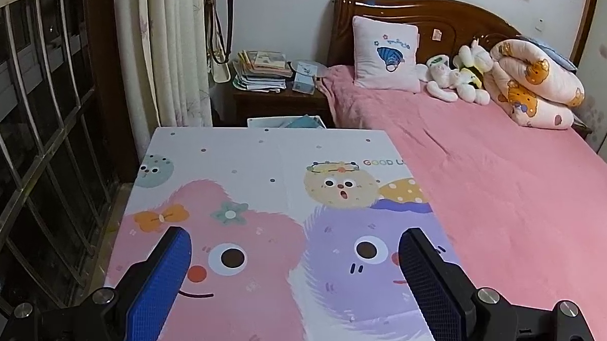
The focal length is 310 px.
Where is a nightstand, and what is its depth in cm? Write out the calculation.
Location: (251, 103)
Edges: (235, 105), (329, 106)
Span in pixels = sqrt((329 - 235)^2 + (106 - 105)^2) = 94 px
Actual span ≈ 44.4 cm
Distance from the camera = focal length * actual span / span in pixels = 310 * 44.4 / 94 = 146.4 cm
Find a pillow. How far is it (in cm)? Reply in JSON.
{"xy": [383, 46], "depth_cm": 142.9}
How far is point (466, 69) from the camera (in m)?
1.563
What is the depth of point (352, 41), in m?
1.548
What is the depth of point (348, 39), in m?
1.558
